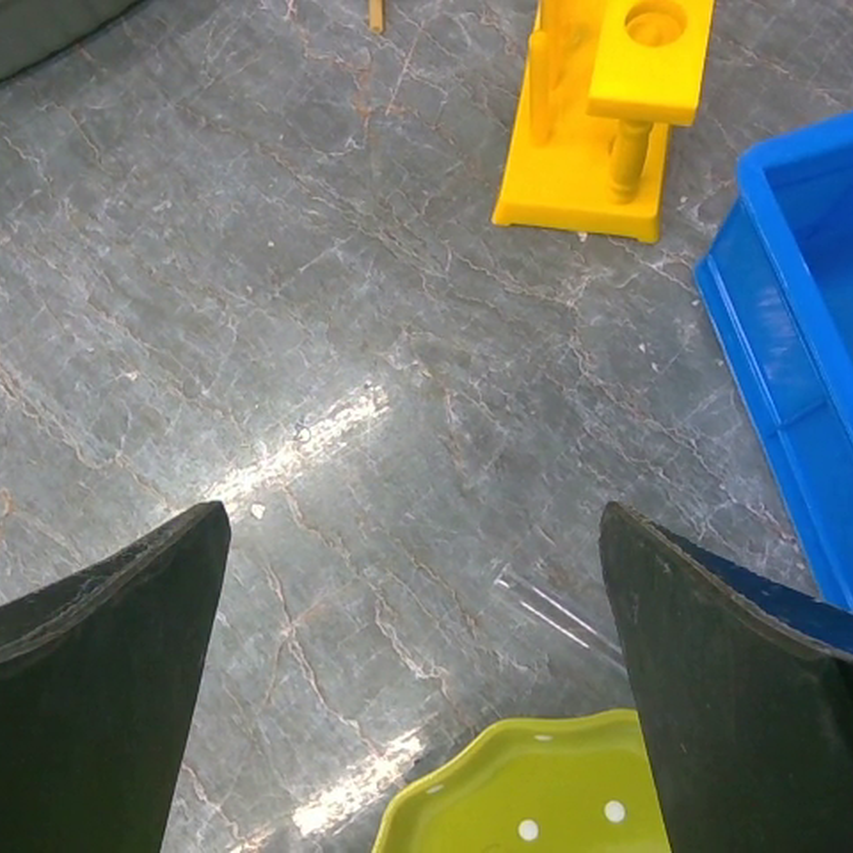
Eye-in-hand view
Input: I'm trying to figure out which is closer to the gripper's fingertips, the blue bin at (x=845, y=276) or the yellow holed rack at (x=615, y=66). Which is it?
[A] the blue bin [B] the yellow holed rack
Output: [B]
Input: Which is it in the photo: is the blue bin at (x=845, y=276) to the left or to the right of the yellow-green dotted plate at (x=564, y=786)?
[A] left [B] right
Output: [B]
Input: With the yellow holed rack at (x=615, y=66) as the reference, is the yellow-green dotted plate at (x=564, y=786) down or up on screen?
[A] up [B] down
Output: [B]
